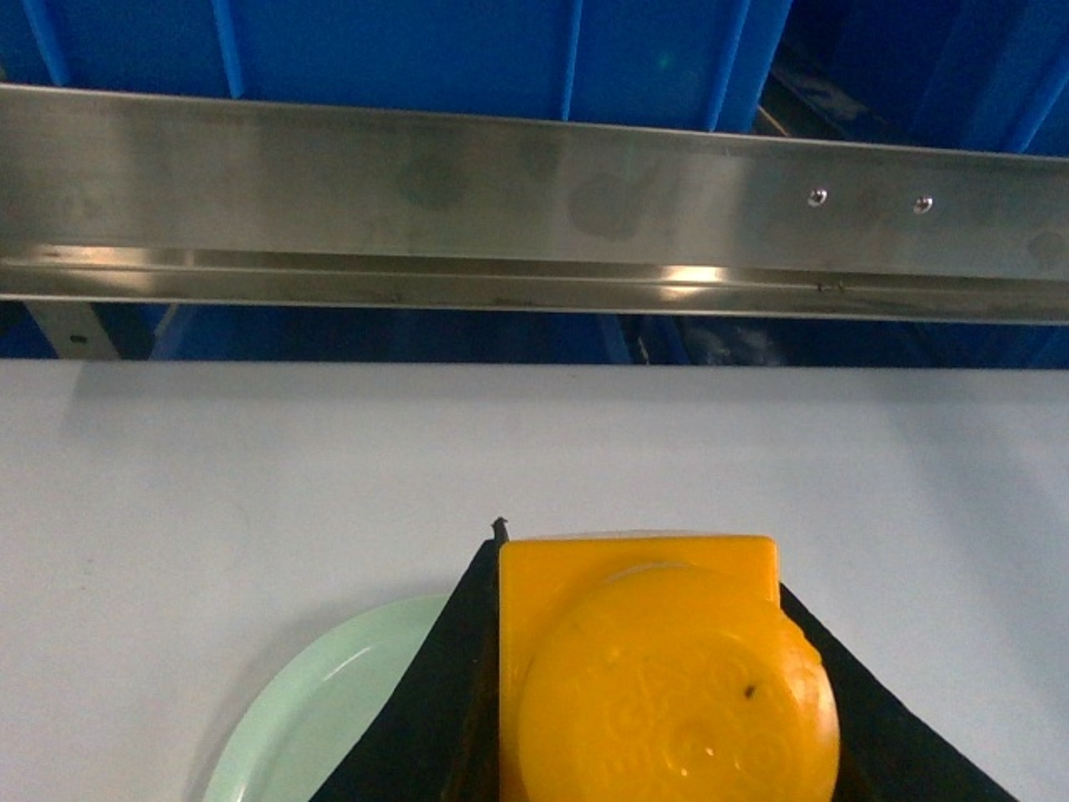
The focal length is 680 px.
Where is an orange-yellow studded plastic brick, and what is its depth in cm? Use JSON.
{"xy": [658, 677], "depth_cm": 6.0}
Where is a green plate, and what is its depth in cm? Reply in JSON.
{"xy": [321, 702], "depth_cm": 28.7}
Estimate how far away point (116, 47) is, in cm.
25.3
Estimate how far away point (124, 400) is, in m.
0.393
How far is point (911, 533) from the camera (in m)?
0.402
